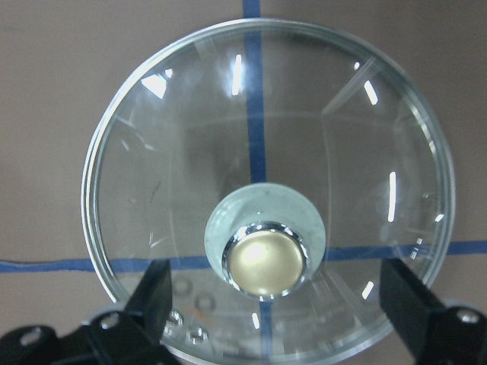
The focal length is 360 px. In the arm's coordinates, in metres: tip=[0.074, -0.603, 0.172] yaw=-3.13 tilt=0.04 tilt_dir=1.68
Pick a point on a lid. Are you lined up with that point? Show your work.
Lid: at (262, 136)
Spot straight below the gripper: (272, 245)
Gap right in the image ~ -0.003 m
Gap up in the image ~ 0.047 m
Image right, in the arm's axes = (cos(yaw), sin(yaw)) = (cos(-3.13), sin(-3.13)) = (-1.000, -0.012)
Image up, in the arm's axes = (-sin(yaw), cos(yaw)) = (0.012, -1.000)
Move = gap right * image right + gap up * image up = -0.003 * (-1.000, -0.012) + 0.047 * (0.012, -1.000) = (0.004, -0.047) m
Goal = tip + move = (0.074, -0.603) + (0.004, -0.047) = (0.078, -0.650) m
Distance to move = sqrt(0.004**2 + (-0.047)**2) = 0.047 m
Lined up (within 0.02 m)? 0.047 >= 0.02, so no
